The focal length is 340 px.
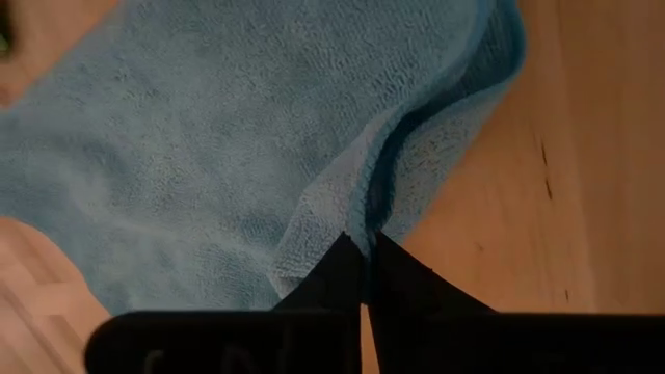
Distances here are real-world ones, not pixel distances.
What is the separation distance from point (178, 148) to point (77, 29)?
7.3cm

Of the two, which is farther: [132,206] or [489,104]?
[132,206]

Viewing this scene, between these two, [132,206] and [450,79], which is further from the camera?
[132,206]

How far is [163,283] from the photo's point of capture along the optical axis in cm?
21.6

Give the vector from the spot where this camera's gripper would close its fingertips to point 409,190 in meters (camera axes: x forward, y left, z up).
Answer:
(0.031, -0.021, 0.019)

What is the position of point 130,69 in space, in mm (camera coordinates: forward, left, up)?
(162, 99, 59)

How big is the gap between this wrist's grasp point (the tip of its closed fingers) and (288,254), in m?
0.054

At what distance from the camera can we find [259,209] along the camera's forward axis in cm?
17.3

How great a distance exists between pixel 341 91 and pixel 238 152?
0.060 meters

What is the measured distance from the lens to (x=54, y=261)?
0.811 feet

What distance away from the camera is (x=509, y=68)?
0.119 m

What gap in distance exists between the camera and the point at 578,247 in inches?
5.55

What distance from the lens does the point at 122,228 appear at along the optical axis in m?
0.205

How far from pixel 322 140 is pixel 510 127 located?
0.249ft

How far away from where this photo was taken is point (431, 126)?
0.129m

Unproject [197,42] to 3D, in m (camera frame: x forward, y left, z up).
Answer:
(0.146, 0.060, 0.065)

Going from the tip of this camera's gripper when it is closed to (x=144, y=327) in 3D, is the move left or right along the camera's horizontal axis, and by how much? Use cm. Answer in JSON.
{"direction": "left", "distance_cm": 2.9}

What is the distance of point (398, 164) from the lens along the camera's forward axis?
13.2cm

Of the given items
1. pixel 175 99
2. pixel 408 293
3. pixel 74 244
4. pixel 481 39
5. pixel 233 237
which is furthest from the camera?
pixel 74 244

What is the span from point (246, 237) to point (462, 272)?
0.365ft

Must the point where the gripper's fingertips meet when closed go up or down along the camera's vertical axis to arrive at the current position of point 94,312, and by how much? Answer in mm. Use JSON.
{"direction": "down", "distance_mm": 77}

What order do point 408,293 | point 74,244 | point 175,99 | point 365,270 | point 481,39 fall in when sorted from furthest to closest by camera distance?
point 74,244 > point 175,99 > point 481,39 > point 365,270 > point 408,293

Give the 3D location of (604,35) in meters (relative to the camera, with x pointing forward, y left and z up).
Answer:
(0.110, -0.089, 0.051)

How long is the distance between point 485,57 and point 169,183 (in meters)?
0.161

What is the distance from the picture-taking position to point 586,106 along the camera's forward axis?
11.9cm

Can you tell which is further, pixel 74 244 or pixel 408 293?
pixel 74 244

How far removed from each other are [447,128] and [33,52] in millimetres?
211
